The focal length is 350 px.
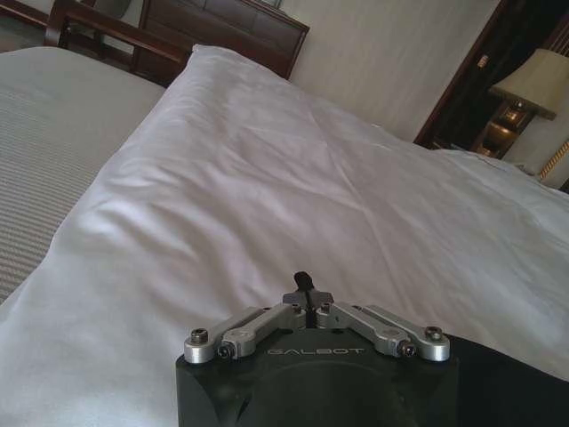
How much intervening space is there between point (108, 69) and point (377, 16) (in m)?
2.70

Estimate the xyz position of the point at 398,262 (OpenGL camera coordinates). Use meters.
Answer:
(0.132, -0.052, -0.411)

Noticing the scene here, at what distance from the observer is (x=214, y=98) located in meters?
0.76

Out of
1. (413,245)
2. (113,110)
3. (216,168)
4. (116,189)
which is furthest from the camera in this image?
(113,110)

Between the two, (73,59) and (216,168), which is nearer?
(216,168)

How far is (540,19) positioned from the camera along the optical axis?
9.883 ft

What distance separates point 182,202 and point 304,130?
48.2 centimetres

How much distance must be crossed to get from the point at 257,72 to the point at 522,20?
10.155 ft

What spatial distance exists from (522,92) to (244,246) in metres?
2.49

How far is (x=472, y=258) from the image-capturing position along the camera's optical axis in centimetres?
55.6

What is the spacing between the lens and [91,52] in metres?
2.86

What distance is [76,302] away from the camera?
0.20 m

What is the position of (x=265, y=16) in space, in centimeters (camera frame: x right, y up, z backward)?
(-15.5, 149.5, -257.9)

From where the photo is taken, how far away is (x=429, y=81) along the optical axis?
3.44 metres

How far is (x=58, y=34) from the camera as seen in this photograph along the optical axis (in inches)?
46.87

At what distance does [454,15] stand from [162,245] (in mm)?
3802

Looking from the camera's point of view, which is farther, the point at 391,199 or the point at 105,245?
the point at 391,199

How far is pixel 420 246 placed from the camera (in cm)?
48.9

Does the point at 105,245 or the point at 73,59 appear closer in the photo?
the point at 105,245

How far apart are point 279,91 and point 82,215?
896mm

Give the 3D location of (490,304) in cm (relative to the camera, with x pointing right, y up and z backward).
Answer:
(26.9, -11.4, -45.9)

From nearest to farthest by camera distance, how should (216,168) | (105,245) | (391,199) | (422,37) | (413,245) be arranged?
(105,245)
(216,168)
(413,245)
(391,199)
(422,37)

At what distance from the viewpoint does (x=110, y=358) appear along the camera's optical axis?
17.9 centimetres
